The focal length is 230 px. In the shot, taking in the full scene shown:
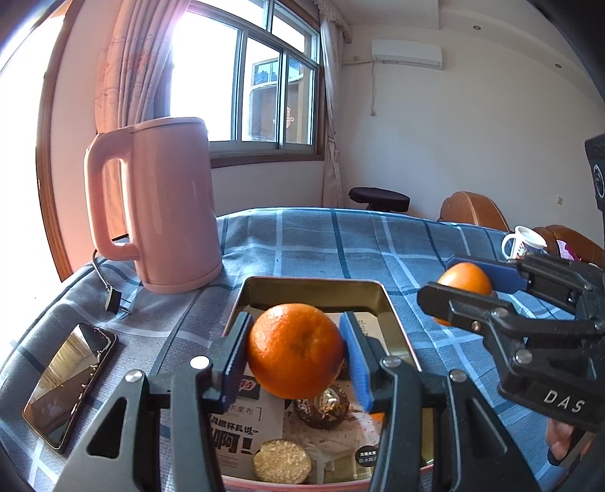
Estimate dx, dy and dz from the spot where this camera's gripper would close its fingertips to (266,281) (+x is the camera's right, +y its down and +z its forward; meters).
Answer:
(-0.031, -0.011, 0.115)

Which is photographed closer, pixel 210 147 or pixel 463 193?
pixel 210 147

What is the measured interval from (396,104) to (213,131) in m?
1.954

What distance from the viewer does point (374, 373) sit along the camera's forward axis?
7.1cm

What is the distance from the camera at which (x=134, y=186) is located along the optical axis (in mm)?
219

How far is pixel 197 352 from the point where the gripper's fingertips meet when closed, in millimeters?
123

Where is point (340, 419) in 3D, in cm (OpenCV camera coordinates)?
(3.2, 11.3, 13.3)

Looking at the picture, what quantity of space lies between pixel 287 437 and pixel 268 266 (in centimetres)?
24.4

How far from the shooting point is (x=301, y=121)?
2.005m

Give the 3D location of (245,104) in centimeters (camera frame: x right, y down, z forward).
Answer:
(-34.0, -105.3, 129.8)

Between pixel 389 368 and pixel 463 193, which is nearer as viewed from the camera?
pixel 389 368

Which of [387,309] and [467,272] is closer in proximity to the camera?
[467,272]

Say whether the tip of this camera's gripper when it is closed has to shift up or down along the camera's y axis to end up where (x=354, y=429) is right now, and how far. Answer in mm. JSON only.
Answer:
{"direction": "down", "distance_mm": 93}

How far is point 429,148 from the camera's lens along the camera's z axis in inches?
76.29

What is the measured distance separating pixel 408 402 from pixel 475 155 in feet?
8.879

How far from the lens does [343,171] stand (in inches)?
97.82

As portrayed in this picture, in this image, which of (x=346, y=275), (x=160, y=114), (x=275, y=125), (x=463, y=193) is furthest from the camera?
(x=275, y=125)

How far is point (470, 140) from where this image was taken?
1654mm

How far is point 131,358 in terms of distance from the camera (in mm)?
171

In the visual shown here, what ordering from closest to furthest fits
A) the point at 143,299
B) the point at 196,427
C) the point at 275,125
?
the point at 196,427 → the point at 143,299 → the point at 275,125

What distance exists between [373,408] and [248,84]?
5.765ft

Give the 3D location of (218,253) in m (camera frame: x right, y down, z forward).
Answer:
(-0.117, -0.009, 0.339)

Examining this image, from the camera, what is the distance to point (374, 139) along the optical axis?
218.7 centimetres

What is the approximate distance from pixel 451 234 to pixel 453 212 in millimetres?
1437

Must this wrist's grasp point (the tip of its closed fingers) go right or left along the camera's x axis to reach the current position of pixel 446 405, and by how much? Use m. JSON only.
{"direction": "right", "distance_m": 0.051}

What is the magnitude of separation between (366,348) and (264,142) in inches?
67.61

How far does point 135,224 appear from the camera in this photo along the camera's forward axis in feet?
0.784
